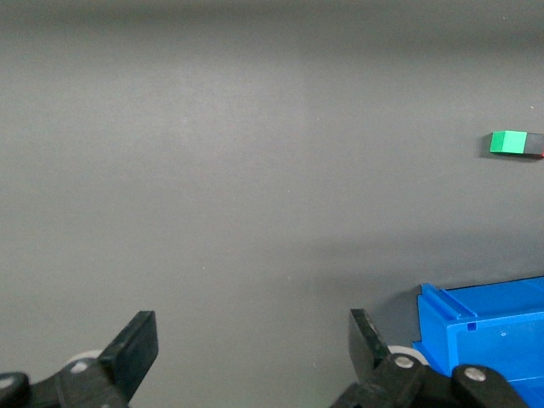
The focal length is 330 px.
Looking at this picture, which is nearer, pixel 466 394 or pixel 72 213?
pixel 466 394

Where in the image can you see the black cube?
[534,144]

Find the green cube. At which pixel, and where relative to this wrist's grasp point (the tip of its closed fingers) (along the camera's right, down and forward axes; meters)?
(508, 143), offset (0.400, -0.170, 0.379)

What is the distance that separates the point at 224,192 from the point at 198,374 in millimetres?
364

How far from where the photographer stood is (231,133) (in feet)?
1.887

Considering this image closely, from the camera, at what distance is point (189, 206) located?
595 mm

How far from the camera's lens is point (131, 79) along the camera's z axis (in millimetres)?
562

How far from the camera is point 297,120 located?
571mm

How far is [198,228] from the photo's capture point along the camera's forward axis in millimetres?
600

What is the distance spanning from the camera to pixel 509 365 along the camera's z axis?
62.2 cm

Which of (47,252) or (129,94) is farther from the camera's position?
(47,252)

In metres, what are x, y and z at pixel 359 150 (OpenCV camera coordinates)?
(0.148, -0.101, 0.577)

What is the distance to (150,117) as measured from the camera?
57.2 centimetres

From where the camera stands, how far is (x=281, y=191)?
1.934ft

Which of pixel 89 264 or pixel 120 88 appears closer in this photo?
pixel 120 88

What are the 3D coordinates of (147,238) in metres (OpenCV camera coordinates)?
(-0.234, 0.057, 0.604)

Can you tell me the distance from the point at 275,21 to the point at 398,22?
0.670 ft

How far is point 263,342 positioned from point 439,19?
2.141 feet

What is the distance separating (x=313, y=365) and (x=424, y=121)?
19.60 inches
